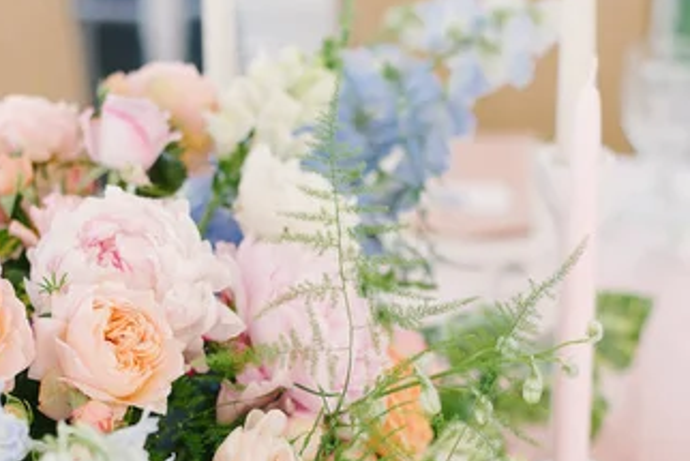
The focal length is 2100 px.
The distance separating the pink peony @ (x=138, y=262) and the white taper candle @ (x=579, y=294) is roughly 28 cm.
The image puts the white taper candle @ (x=579, y=294) at a depth of 117 cm.
Out of the pink peony @ (x=138, y=262) and the point at (x=641, y=417), the one further from the camera is the point at (x=641, y=417).
Between the point at (x=9, y=324) and the point at (x=386, y=146), the lens is nearest to the point at (x=9, y=324).
The direct distance between the point at (x=641, y=417) and the point at (x=316, y=71) works out to 45 cm.
Relative to the camera, the point at (x=316, y=71) sits at a depth of 130 cm.
